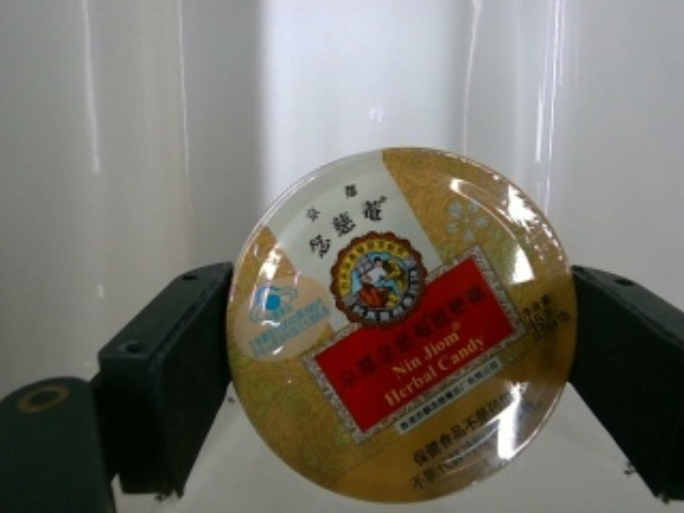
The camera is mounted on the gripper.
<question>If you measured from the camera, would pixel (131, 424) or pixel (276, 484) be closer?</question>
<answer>Pixel (131, 424)</answer>
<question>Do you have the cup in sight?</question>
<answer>No</answer>
